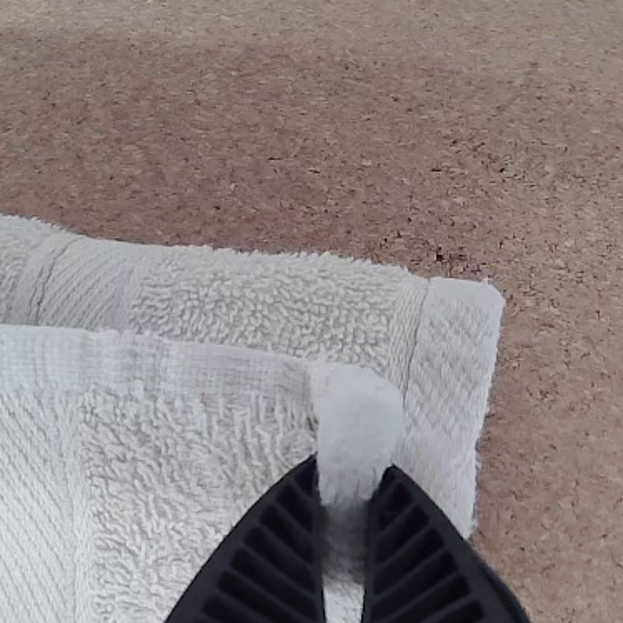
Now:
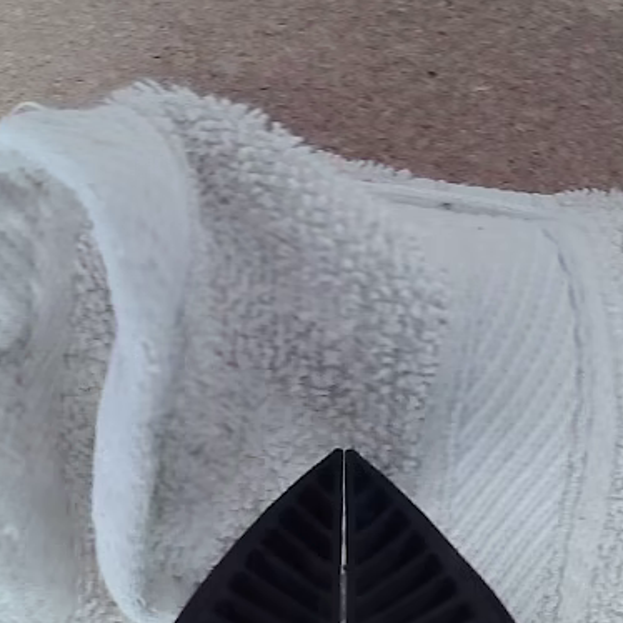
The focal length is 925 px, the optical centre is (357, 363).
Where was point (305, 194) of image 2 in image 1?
out of view
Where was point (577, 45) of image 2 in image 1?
out of view
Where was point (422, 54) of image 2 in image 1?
out of view
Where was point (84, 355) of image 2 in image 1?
out of view
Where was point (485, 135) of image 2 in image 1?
out of view
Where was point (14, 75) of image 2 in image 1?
out of view
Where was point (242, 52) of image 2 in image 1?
out of view
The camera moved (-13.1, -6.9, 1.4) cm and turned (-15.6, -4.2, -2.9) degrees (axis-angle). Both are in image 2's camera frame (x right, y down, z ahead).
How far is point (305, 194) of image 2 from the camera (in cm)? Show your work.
Same point in image 1: out of view, so can't triangulate
Depth ~ 15.8 cm
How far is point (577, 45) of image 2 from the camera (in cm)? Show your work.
Same point in image 1: out of view, so can't triangulate
Depth ~ 16.3 cm
